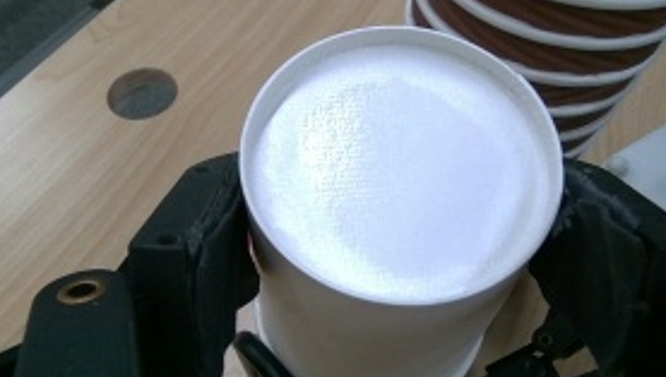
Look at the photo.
- Euclidean distance the spot at column 330, row 142 to the upside-down white paper cup at column 395, row 210 (cm): 1.7
- the upside-down white paper cup at column 395, row 210 observed depth (cm): 8.7
- the spot at column 210, row 178 to the spot at column 292, row 164 straight line (cm): 1.5
- more remote of the spot at column 42, row 18 and the spot at column 342, row 186: spot at column 42, row 18
